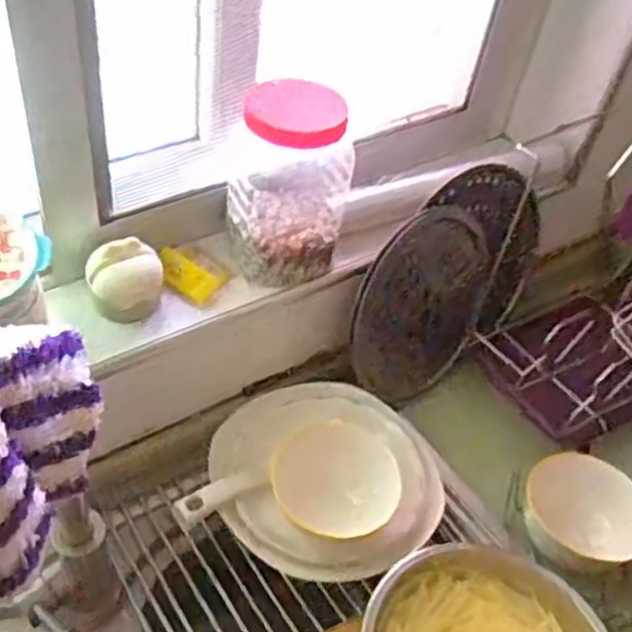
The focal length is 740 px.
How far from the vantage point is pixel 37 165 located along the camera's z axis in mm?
577

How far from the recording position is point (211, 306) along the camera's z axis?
26.83 inches

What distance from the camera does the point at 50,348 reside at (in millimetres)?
404

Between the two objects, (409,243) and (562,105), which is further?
(562,105)

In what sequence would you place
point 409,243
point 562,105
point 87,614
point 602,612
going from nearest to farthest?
point 87,614
point 602,612
point 409,243
point 562,105

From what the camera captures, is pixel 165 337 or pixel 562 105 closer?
pixel 165 337

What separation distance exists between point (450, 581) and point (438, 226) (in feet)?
1.20

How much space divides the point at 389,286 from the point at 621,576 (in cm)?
36.3

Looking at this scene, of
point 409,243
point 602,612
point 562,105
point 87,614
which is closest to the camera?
point 87,614

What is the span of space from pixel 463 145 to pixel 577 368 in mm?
314

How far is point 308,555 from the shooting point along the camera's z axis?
25.56 inches

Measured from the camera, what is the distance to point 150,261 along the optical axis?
0.65 m

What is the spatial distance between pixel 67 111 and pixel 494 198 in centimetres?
44.3

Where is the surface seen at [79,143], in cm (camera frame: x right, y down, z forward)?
(-18.9, -13.7, 58.4)

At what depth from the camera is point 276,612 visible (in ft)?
2.12

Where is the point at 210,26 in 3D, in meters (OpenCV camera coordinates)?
(-0.099, -0.264, 0.691)

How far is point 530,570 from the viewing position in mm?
626

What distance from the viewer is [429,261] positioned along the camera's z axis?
815 millimetres

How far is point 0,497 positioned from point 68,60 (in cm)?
33.6

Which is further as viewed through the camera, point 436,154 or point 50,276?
point 436,154

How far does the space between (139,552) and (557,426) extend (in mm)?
447

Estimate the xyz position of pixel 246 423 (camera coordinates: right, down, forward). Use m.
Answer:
(-0.070, 0.108, 0.731)

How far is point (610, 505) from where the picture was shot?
27.82 inches
